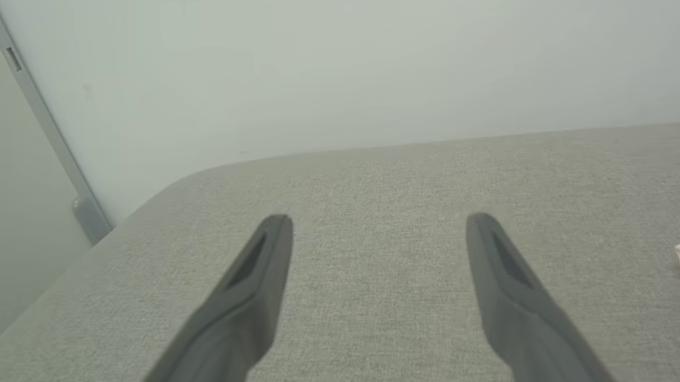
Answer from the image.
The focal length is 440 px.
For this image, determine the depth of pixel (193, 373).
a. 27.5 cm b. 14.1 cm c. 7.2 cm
c. 7.2 cm

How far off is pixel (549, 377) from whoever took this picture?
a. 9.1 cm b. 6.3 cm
b. 6.3 cm

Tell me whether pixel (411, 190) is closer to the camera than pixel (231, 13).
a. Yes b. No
a. Yes

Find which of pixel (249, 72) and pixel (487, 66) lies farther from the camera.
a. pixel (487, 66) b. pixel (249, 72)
b. pixel (249, 72)

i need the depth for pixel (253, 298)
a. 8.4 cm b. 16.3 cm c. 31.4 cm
a. 8.4 cm

